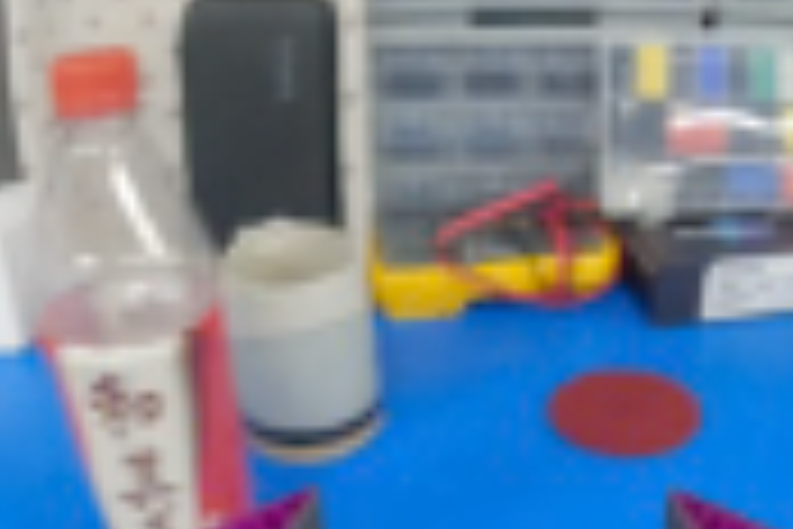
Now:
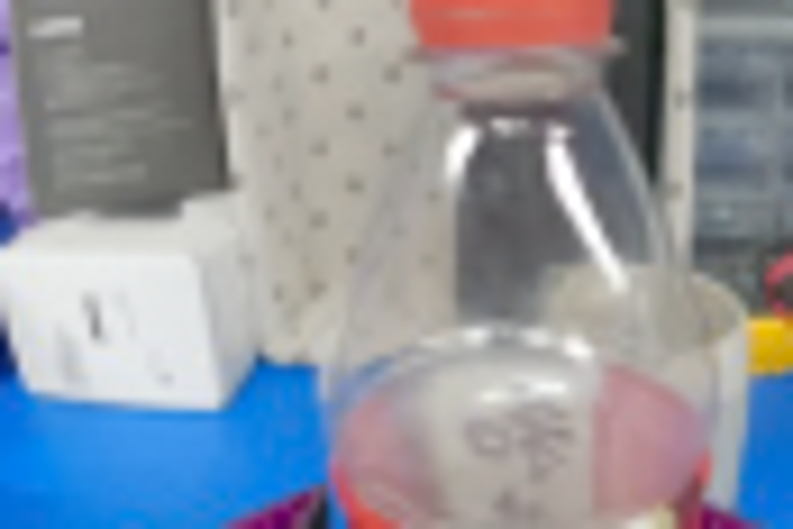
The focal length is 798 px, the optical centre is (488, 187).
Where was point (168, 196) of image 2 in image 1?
out of view
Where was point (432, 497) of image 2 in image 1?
[54, 322]
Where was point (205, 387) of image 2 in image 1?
[8, 333]
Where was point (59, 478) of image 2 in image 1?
out of view
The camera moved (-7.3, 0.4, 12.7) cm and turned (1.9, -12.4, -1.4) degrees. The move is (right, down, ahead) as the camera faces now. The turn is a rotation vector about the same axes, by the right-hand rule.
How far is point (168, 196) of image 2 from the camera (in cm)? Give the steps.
Match in image 1: out of view, so can't triangulate
Depth by eye ≈ 49.0 cm
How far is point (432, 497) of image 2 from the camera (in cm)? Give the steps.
Match in image 1: (54, 322)
Lens distortion: too large to triangulate
Depth by eye ≈ 9.7 cm
